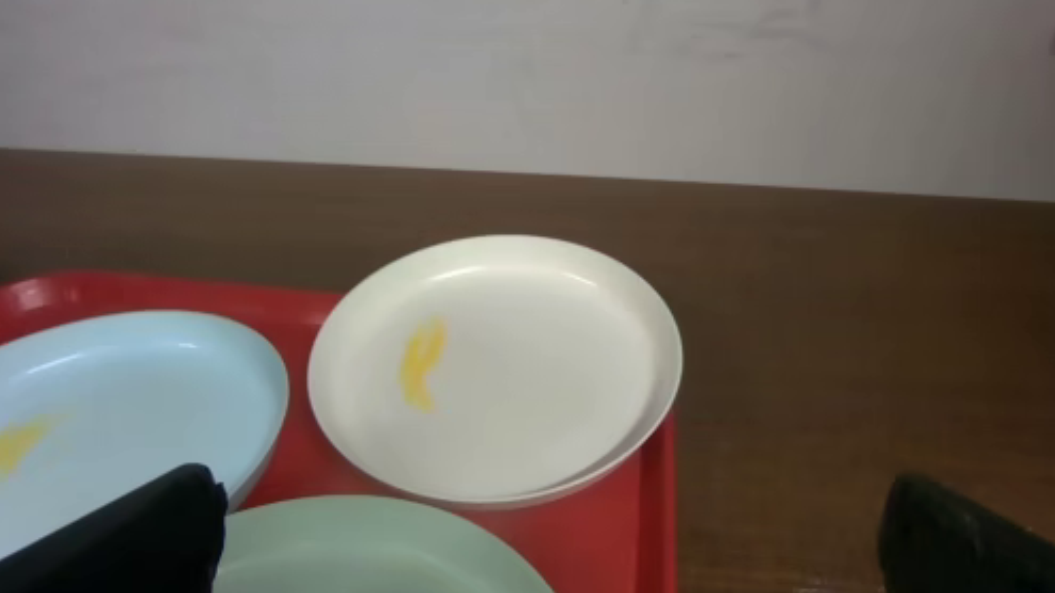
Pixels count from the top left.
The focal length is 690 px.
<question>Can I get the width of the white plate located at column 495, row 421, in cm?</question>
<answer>18.2 cm.</answer>
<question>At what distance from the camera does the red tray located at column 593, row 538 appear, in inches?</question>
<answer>11.2 in.</answer>
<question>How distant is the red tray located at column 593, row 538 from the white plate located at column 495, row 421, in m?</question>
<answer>0.078 m.</answer>
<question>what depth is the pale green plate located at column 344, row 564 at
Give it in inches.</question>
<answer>10.5 in.</answer>
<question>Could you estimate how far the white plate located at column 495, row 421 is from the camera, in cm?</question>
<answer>33.7 cm.</answer>
